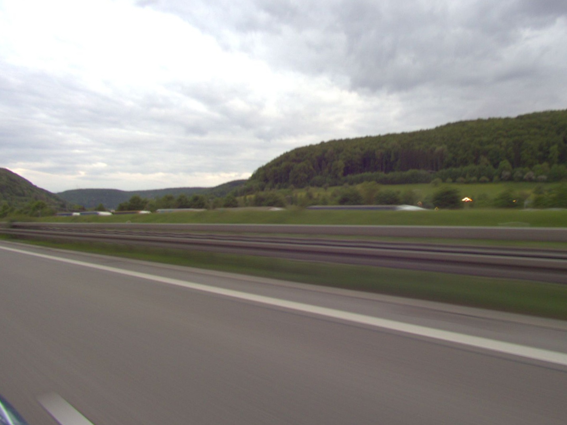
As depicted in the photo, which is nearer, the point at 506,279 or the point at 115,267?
the point at 506,279

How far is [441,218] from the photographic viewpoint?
2854 cm

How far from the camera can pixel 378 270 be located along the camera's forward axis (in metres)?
8.53

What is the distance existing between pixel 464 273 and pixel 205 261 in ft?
25.4

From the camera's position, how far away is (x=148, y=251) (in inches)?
597

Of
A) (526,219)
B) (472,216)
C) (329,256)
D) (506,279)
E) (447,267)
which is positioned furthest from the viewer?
(472,216)

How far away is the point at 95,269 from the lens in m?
12.3

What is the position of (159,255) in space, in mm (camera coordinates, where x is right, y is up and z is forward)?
(-4292, -1443, 14190)

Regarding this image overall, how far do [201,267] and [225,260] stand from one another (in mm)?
687

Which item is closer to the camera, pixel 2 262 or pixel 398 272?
pixel 398 272

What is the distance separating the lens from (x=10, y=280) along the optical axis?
10274mm

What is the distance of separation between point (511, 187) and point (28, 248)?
7137cm

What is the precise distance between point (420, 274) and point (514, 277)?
2248mm

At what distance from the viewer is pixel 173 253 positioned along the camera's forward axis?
1290 centimetres

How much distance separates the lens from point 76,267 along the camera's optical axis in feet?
41.8

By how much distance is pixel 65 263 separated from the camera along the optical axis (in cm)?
1396

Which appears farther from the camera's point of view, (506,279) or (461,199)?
(461,199)

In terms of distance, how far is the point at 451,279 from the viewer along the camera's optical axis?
23.4 feet

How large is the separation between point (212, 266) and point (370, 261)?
548cm

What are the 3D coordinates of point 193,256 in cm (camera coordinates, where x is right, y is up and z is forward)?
(-282, -134, 1286)

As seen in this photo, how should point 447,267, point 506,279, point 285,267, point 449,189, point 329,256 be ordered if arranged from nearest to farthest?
point 506,279
point 447,267
point 329,256
point 285,267
point 449,189

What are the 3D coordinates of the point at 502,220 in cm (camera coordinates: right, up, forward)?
(1468, -50, 2542)

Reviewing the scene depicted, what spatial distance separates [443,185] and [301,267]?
2861 inches
